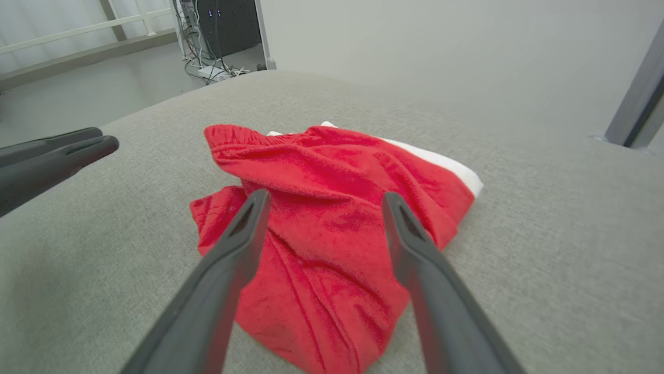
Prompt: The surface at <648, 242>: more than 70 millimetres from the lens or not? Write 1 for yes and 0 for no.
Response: 1

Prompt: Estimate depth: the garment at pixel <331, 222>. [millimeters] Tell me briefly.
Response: Around 149 millimetres.

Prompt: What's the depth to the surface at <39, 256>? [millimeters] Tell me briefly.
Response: It's roughly 209 millimetres from the lens.

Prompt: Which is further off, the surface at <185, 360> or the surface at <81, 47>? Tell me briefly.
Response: The surface at <81, 47> is further away.

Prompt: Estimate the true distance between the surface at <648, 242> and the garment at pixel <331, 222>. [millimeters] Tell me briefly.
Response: About 203 millimetres, straight-line.

